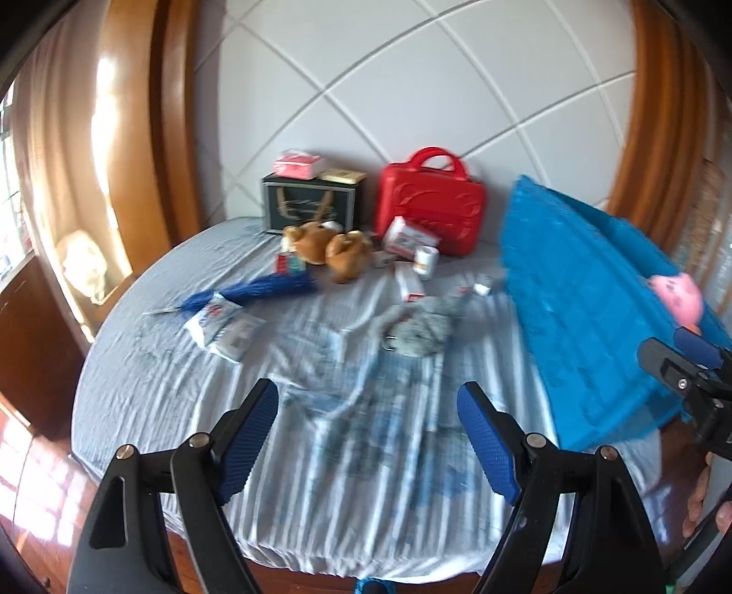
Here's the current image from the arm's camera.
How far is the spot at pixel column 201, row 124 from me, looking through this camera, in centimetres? 66.9 centimetres
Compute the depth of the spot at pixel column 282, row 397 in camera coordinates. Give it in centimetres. 40.1 centimetres
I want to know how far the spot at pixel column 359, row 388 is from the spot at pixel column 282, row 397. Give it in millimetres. 122 millimetres
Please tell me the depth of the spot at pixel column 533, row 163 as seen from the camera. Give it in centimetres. 69.7 centimetres
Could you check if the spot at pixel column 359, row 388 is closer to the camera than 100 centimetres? Yes
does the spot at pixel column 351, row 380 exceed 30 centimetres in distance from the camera Yes
